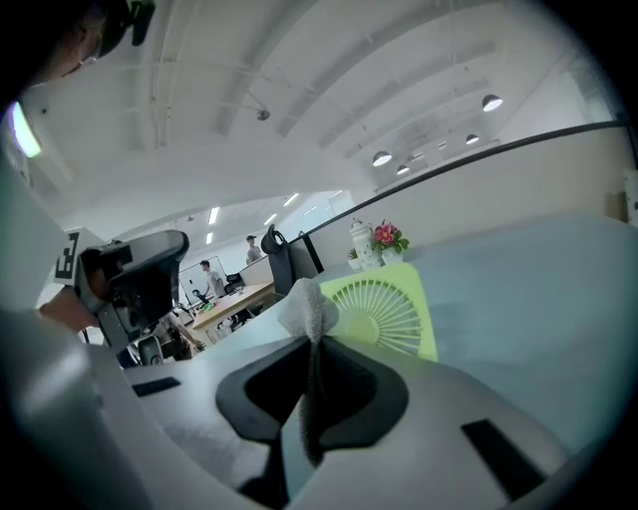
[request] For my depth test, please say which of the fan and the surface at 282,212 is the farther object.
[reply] The surface at 282,212
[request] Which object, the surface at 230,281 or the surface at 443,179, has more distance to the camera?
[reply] The surface at 230,281
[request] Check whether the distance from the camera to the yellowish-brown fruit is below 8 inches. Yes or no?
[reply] No yellowish-brown fruit visible
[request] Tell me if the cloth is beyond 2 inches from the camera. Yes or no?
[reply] Yes
